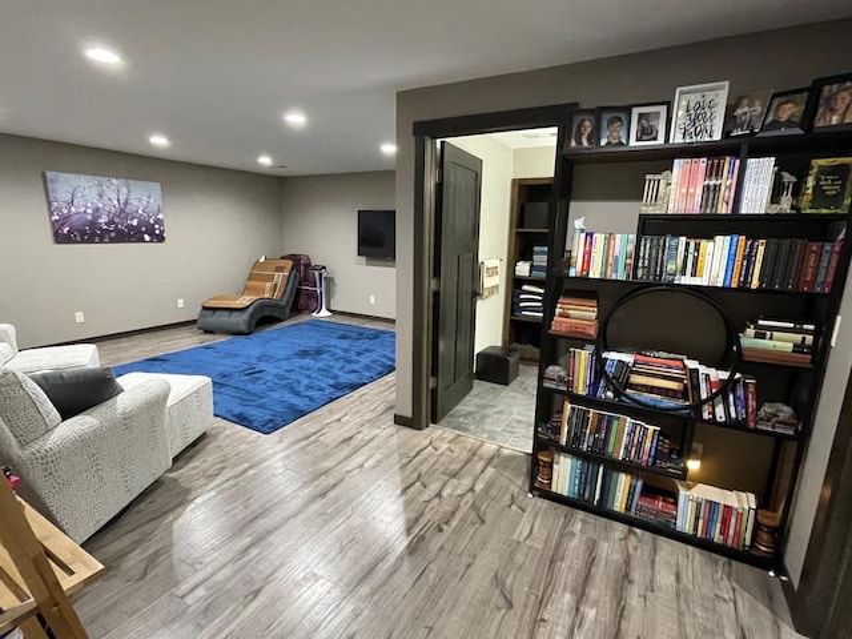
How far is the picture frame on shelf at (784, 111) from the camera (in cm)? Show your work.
Edge pixels: (759, 133), (808, 88)
True size ≈ 25.1 cm
Apparent size = √((808 − 759)² + (133 − 88)²) = 67 px
Focal length ≈ 420 px
Depth = focal length × true size / apparent size = 420 × 25.1 / 67 = 157.3 cm
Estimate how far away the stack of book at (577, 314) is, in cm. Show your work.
Edge pixels: (551, 322), (598, 322)
True size ≈ 23.4 cm
Apparent size = 598 − 551 = 47 px
Depth = focal length × true size / apparent size = 420 × 23.4 / 47 = 209.1 cm
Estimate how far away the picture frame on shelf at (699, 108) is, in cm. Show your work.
Edge pixels: (699, 84), (699, 142)
True size ≈ 23.5 cm
Apparent size = 142 − 84 = 58 px
Depth = focal length × true size / apparent size = 420 × 23.5 / 58 = 170.2 cm
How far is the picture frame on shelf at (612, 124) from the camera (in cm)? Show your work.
Edge pixels: (614, 106), (614, 146)
True size ≈ 17.6 cm
Apparent size = 146 − 106 = 40 px
Depth = focal length × true size / apparent size = 420 × 17.6 / 40 = 184.8 cm
